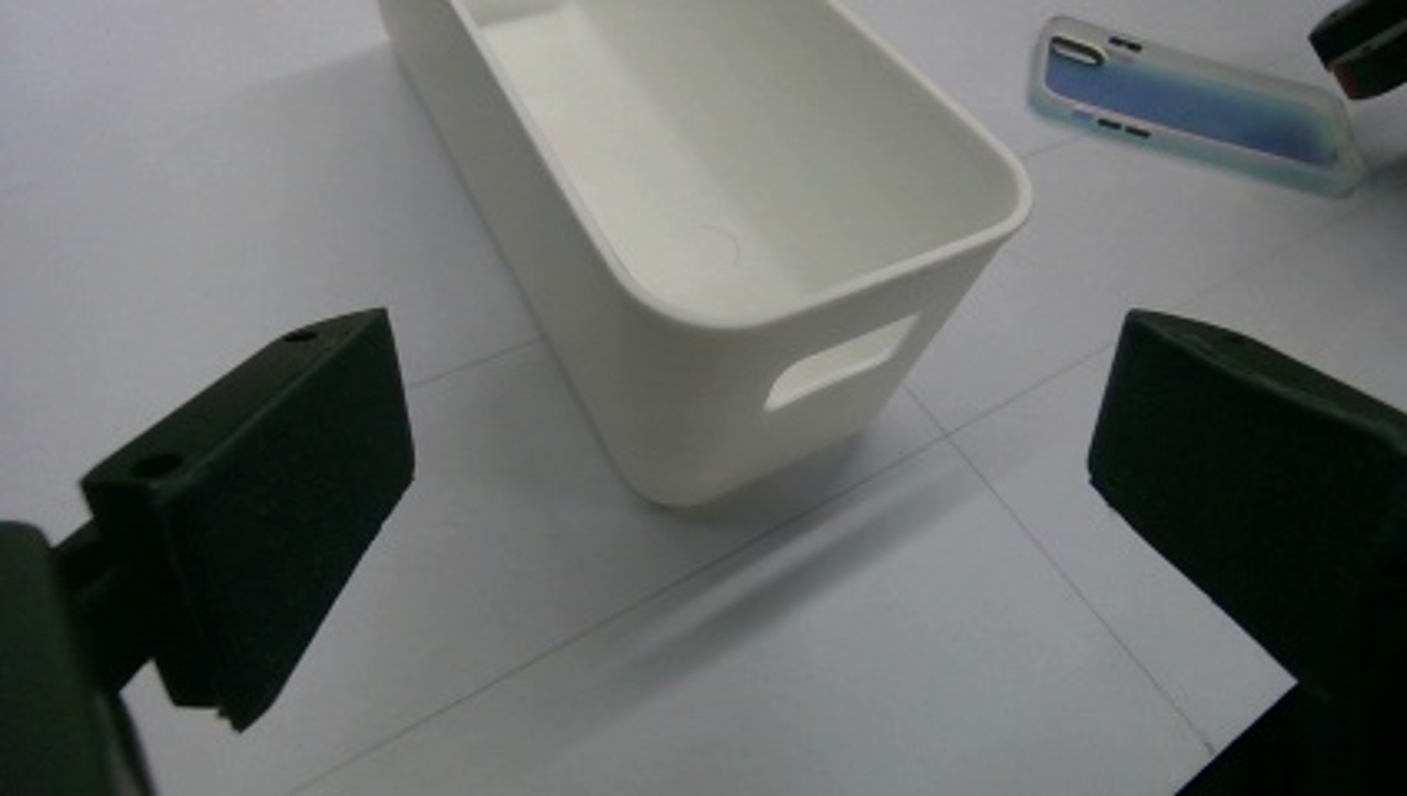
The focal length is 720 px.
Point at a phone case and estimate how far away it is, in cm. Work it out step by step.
Location: (1129, 91)
Edges: (1036, 62), (1359, 153)
Size in the image = √((1359 - 1036)² + (153 - 62)²) = 336 px
Real size ≈ 15.7 cm
Distance from the camera = focal length × real size / size in the image = 720 × 15.7 / 336 = 33.6 cm
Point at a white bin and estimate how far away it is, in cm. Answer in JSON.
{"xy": [748, 203], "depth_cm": 26.9}
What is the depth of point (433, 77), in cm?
24.1
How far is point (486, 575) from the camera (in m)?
0.194
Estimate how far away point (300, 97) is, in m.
0.291
